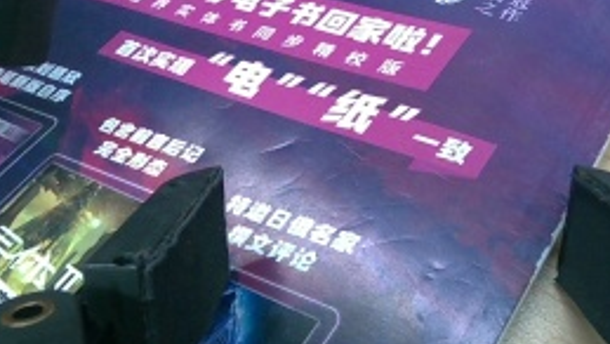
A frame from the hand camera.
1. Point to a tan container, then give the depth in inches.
not in frame
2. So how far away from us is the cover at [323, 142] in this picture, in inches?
4.7
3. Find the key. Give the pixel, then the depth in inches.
not in the image
